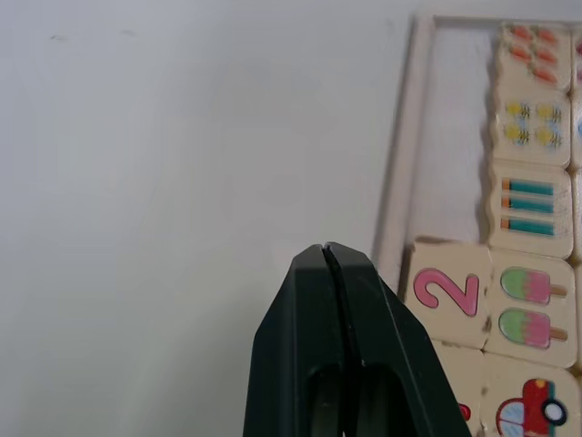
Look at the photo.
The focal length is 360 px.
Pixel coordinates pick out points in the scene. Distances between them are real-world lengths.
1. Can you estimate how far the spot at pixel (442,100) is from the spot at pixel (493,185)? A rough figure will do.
Approx. 0.04 metres.
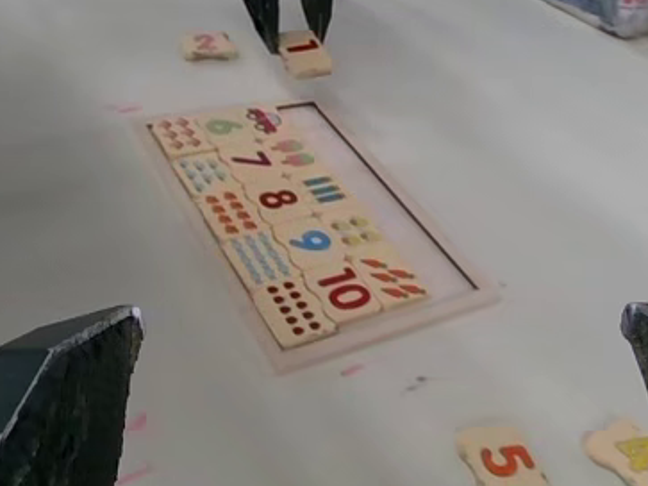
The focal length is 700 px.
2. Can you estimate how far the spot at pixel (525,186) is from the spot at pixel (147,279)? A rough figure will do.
Approx. 0.24 metres.
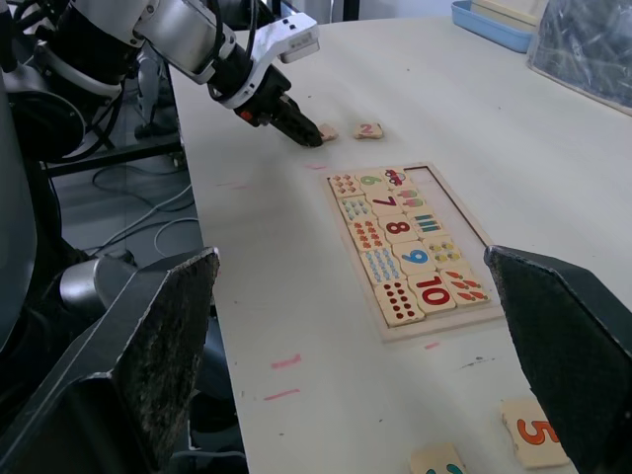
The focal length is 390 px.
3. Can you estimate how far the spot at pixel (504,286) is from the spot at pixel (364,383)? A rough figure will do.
Approx. 0.18 metres.
